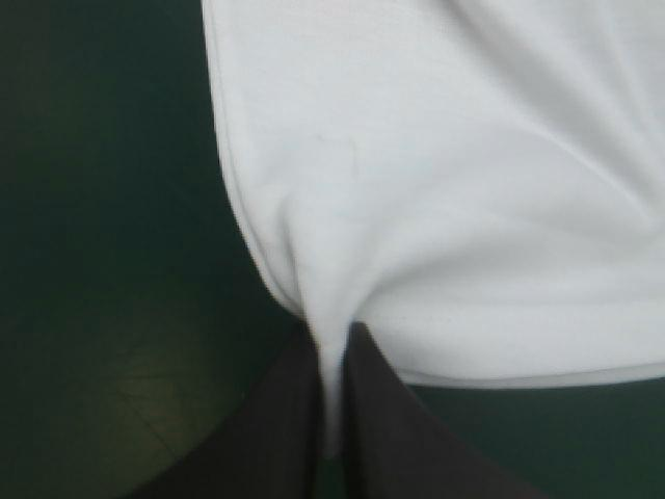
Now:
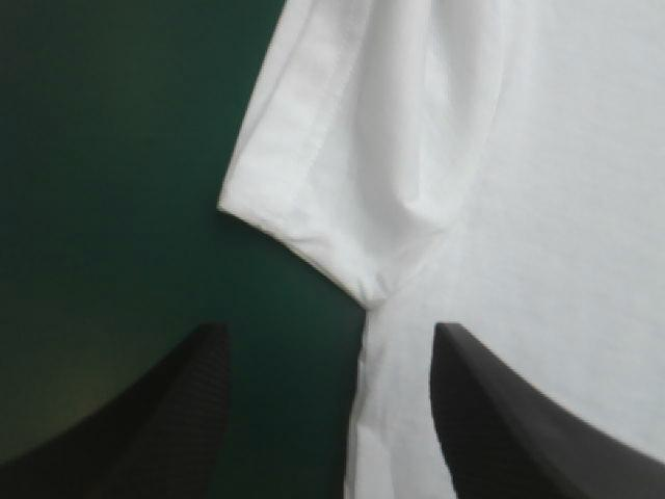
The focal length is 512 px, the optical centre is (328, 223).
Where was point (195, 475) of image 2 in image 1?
on the gripper
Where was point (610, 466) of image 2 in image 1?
on the gripper
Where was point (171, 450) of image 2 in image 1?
on the gripper
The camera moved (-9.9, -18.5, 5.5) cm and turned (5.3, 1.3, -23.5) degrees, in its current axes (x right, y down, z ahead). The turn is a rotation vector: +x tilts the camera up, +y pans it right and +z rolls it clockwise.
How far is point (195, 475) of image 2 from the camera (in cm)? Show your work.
In image 1: it moves with the camera, so can't triangulate
Estimated depth ≈ 9.6 cm
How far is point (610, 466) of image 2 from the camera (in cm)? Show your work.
In image 1: it moves with the camera, so can't triangulate
Estimated depth ≈ 6.5 cm
